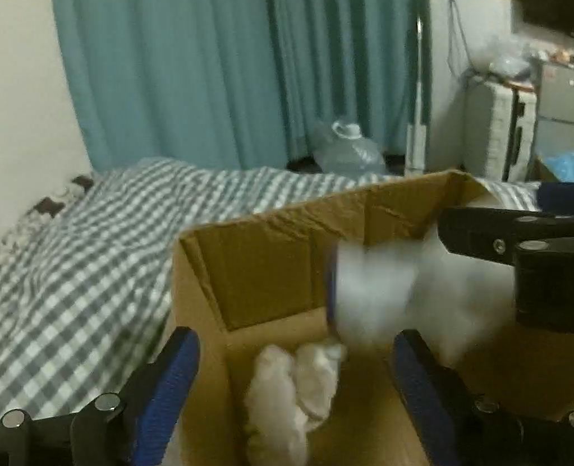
the point at (x=304, y=51) vs the point at (x=48, y=94) farther:
the point at (x=304, y=51)
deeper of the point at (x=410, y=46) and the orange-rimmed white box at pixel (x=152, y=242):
no orange-rimmed white box in this image
pixel of the open cardboard box:
(x=240, y=284)
